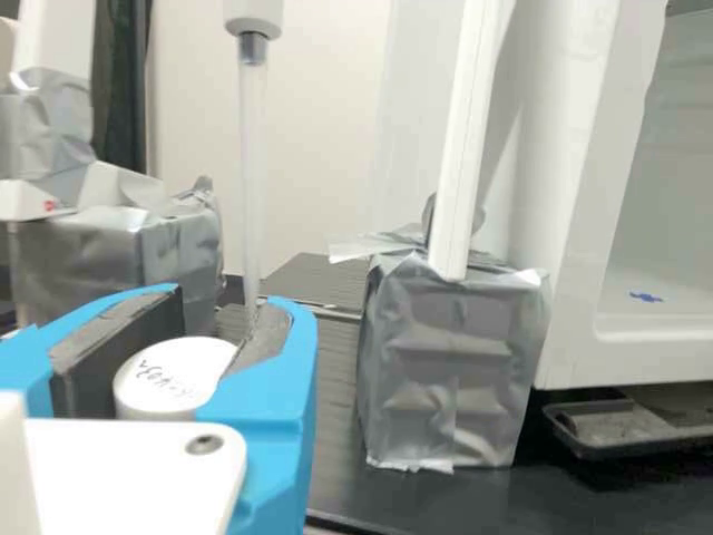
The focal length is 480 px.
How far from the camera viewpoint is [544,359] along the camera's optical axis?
11.44 inches

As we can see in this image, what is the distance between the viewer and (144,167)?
1.213 m

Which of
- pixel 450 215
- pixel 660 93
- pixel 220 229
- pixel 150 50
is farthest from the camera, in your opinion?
pixel 150 50

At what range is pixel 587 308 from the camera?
29.0 cm

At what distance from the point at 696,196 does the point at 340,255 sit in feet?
1.273

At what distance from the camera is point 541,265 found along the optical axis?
11.38 inches

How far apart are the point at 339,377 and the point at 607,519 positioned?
7.69 inches

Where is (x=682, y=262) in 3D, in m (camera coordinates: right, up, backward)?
(0.312, 0.005, -0.478)

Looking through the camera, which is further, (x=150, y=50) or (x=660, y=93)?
(x=150, y=50)

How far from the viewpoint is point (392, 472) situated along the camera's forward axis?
0.274m

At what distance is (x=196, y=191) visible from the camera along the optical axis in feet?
1.411

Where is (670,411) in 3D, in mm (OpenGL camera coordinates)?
(204, -96, -324)

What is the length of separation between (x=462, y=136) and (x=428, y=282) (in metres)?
0.078

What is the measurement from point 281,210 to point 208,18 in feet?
1.521

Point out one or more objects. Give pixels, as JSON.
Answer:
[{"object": "round white cap", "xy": [167, 385]}]

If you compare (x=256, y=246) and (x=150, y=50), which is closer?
(x=256, y=246)

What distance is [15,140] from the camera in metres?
0.289

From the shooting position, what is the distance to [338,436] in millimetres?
303
